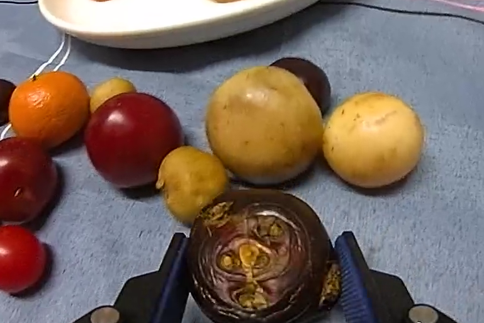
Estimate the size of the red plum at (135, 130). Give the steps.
Real size ≈ 3.9 cm
Endpoints: (101, 176), (160, 99)
Size in pixels = √((160 - 101)² + (176 - 99)²) = 97 px
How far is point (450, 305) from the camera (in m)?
0.12
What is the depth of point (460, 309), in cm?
11.3
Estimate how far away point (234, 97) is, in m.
0.14
